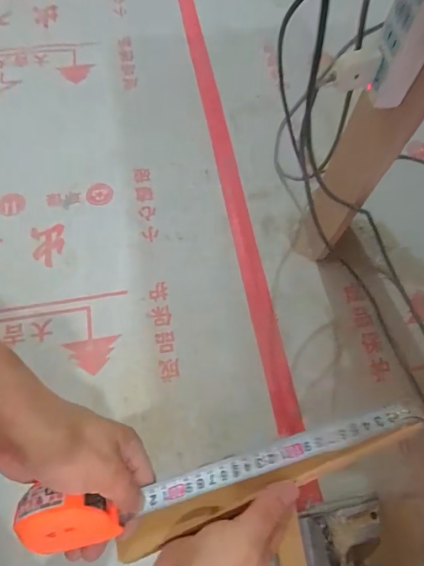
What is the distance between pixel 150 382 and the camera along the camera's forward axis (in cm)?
63.3

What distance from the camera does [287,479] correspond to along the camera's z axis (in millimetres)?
296

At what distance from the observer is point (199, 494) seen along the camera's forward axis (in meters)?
0.302

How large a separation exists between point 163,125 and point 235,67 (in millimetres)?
563

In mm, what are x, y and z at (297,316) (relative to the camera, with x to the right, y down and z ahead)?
(157, 63, 707)

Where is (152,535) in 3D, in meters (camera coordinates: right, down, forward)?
(-0.047, 0.201, 0.305)

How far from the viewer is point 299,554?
0.439 metres

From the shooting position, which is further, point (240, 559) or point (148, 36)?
point (148, 36)

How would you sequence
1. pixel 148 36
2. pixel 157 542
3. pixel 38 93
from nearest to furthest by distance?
pixel 157 542
pixel 38 93
pixel 148 36

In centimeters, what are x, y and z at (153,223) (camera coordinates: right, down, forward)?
(-11.2, -11.3, 77.3)

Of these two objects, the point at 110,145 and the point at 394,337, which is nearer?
the point at 394,337

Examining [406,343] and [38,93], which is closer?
[406,343]

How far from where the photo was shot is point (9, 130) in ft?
3.051

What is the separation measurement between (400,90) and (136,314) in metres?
0.500

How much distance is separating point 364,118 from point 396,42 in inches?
3.74

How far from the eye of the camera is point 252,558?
255mm

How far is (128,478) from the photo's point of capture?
11.48 inches

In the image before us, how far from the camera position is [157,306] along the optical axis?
2.282 feet

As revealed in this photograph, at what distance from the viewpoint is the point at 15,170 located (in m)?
0.973

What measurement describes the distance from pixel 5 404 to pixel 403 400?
1.901ft

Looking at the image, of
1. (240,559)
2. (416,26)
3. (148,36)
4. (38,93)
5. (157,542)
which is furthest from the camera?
(148,36)

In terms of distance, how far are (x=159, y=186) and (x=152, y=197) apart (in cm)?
2.6

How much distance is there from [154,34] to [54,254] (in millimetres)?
680
